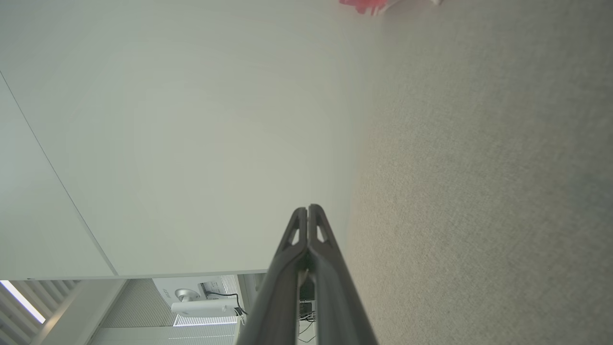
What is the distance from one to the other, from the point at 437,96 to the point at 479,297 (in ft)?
0.526

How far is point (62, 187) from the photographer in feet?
2.258

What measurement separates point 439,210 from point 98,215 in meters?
0.968

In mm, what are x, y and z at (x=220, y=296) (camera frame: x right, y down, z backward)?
(-477, 577, -1296)

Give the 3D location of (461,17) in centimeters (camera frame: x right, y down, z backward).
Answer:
(10.9, -12.3, -16.1)

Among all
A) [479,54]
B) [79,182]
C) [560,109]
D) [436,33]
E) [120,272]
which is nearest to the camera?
[560,109]

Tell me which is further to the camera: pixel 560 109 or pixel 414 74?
pixel 414 74

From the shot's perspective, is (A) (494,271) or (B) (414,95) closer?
(A) (494,271)

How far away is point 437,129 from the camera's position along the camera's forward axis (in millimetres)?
200

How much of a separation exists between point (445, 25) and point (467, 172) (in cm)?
11.7

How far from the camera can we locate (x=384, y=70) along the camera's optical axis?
0.312 m

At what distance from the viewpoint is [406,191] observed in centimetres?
26.0

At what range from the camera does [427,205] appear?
0.225 meters

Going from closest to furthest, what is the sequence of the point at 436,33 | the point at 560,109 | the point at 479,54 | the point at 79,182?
the point at 560,109
the point at 479,54
the point at 436,33
the point at 79,182

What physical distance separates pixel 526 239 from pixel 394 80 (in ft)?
0.729

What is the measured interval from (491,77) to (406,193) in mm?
140

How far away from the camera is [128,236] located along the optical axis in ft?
2.665

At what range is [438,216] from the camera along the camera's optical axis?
0.681 ft

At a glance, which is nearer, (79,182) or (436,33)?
(436,33)

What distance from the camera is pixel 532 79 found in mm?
117

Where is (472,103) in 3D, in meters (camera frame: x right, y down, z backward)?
(0.114, -0.060, -0.158)

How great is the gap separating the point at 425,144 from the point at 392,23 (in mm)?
165

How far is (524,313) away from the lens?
5.28 inches
